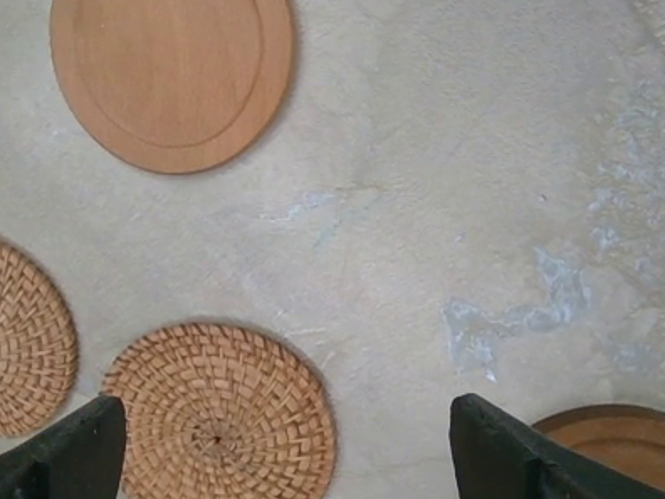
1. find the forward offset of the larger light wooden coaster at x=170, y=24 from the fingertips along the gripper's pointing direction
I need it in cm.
15.1cm
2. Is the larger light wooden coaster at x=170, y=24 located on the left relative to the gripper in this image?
yes
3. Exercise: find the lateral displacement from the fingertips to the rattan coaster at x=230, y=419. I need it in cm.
2.5cm to the left
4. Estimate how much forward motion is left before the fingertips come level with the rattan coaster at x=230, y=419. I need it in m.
0.068m
